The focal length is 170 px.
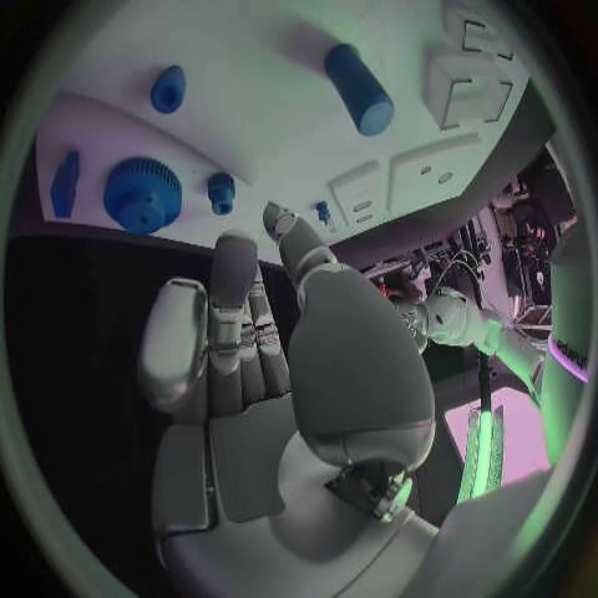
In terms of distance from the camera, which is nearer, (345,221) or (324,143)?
(324,143)

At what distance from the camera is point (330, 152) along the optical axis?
0.112 meters

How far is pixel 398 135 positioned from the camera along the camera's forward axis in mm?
97

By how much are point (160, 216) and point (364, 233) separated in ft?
1.031

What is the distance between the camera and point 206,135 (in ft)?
0.227

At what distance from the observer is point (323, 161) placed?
120mm

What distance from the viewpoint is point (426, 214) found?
256 mm

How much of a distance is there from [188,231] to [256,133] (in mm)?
116

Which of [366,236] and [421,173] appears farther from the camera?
[366,236]

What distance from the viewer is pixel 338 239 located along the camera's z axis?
0.301m

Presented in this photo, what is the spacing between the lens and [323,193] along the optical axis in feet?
0.540

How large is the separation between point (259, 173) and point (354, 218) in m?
0.150

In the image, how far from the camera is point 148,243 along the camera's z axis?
0.132 meters

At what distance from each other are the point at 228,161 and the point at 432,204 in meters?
0.316

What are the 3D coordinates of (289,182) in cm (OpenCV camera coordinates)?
(-0.4, -8.3, 13.7)

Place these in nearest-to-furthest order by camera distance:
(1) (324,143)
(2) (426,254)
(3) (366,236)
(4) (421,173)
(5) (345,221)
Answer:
(1) (324,143) → (4) (421,173) → (5) (345,221) → (3) (366,236) → (2) (426,254)

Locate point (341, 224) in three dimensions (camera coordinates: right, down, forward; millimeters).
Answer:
(75, -92, 248)

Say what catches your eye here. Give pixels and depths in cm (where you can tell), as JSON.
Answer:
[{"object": "blue gear", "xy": [142, 194]}, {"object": "blue cylinder", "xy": [359, 87]}, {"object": "small blue knob", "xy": [219, 189], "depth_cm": 10.3}]
